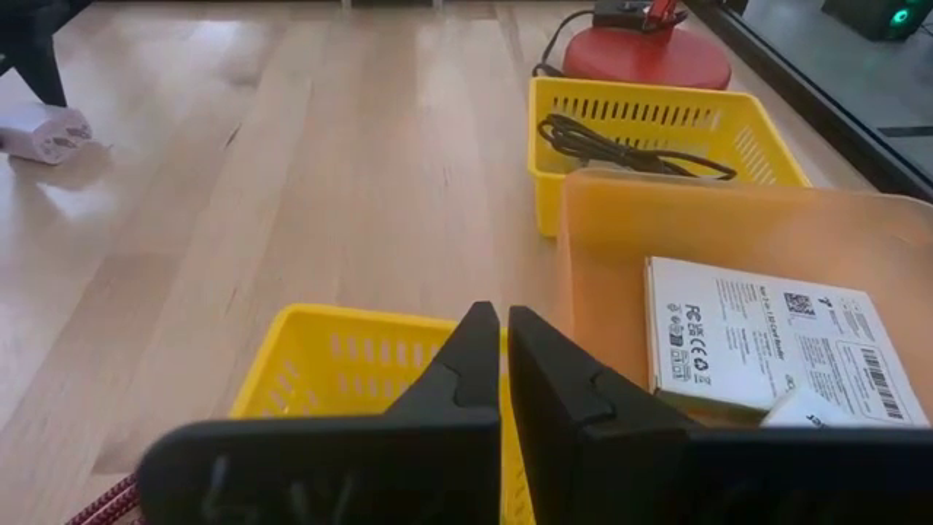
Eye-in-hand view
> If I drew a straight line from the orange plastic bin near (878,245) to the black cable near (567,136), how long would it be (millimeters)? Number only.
182
